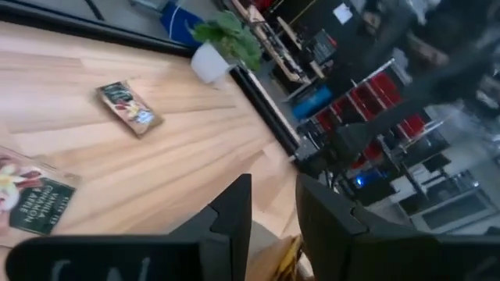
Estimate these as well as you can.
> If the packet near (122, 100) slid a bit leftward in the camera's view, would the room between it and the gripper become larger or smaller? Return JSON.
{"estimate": "larger"}
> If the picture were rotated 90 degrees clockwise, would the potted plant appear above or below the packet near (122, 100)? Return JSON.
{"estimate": "below"}
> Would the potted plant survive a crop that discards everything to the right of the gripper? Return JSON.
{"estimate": "yes"}
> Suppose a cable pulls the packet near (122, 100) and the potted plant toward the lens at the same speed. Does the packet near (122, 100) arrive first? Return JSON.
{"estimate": "yes"}
